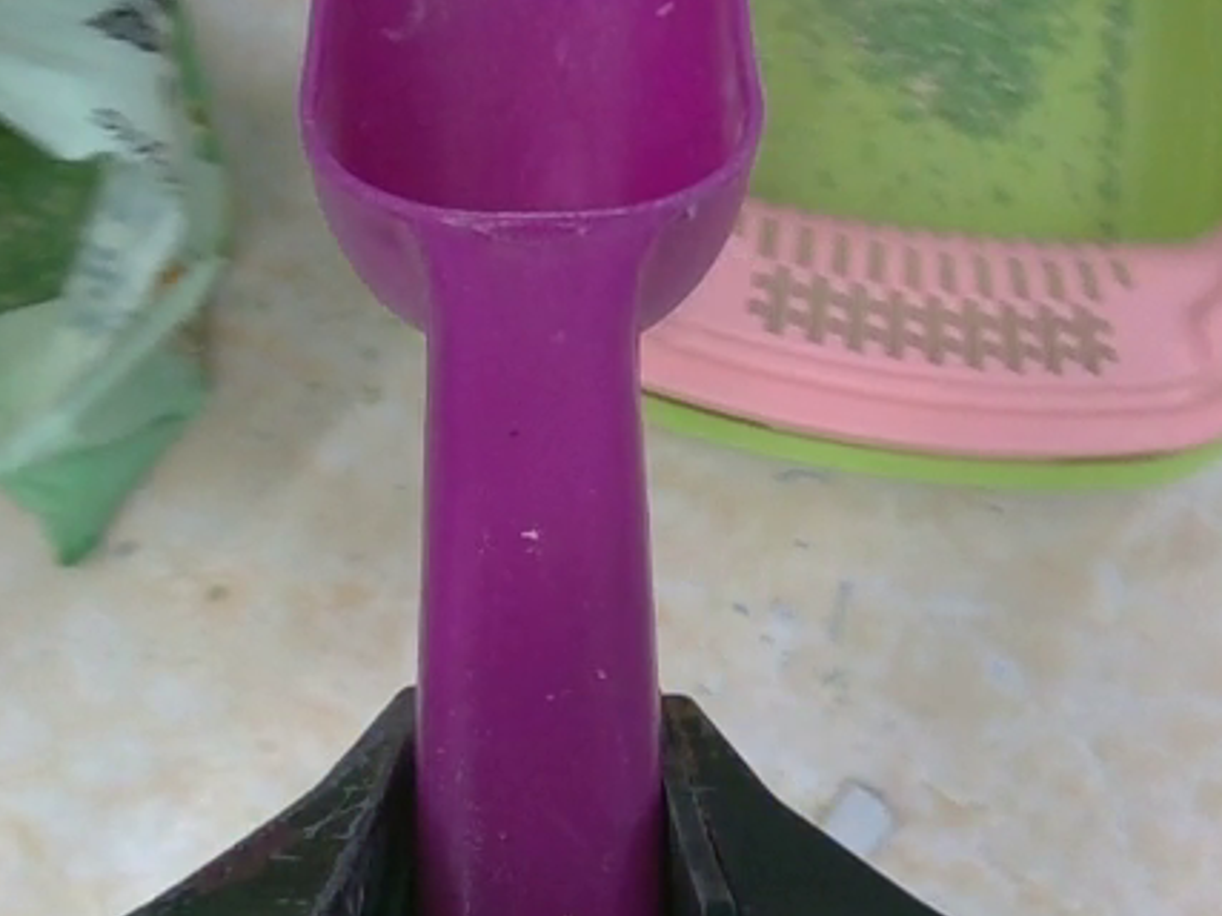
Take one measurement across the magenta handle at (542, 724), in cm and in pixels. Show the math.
True span ≈ 2.2 cm
Opposite edges: (419, 728), (656, 722)
Span in pixels = √((656 − 419)² + (728 − 722)²) = 237 px
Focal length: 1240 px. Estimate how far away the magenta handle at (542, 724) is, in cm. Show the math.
Depth = focal length × true span / span in pixels = 1240 × 2.2 / 237 = 11.5 cm
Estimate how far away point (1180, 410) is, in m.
0.406
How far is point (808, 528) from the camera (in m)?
0.488
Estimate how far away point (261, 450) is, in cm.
47.5
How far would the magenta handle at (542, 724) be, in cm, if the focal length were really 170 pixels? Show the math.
Depth = focal length × true span / span in pixels = 170 × 2.2 / 237 = 1.6 cm
